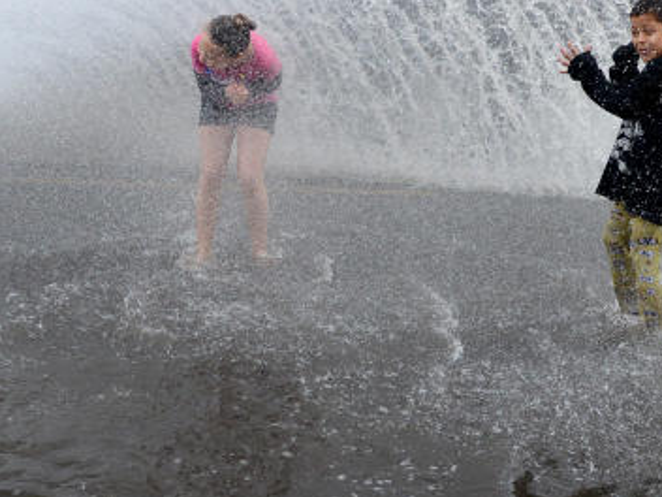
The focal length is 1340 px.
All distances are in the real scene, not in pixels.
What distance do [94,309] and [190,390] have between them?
905mm

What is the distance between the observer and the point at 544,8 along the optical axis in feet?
22.4

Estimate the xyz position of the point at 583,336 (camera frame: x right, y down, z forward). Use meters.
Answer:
(0.85, 0.29, 4.48)

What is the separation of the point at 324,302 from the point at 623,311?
1068 mm

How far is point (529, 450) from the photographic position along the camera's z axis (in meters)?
3.57

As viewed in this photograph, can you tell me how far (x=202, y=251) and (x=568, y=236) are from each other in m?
1.61

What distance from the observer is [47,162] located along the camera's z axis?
7416 millimetres

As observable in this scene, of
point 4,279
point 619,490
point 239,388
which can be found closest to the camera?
point 619,490

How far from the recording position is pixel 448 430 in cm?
370

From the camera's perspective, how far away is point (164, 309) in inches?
189

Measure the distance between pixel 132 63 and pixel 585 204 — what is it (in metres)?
2.83

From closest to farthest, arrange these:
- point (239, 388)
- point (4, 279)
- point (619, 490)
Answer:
point (619, 490)
point (239, 388)
point (4, 279)

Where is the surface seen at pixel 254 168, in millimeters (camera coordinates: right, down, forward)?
(-302, -321, 5344)

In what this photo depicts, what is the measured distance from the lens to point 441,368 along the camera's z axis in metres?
4.17

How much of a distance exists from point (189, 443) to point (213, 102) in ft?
6.94

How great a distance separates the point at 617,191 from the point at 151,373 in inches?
64.6

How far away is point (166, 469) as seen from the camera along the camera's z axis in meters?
3.51

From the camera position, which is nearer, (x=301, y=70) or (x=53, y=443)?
(x=53, y=443)

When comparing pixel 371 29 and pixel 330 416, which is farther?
pixel 371 29

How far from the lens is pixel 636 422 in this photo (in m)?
3.75

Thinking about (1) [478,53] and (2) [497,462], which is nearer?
(2) [497,462]

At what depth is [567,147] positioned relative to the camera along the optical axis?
23.7 feet

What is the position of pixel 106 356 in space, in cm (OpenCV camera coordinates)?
(-71, 34, 432)
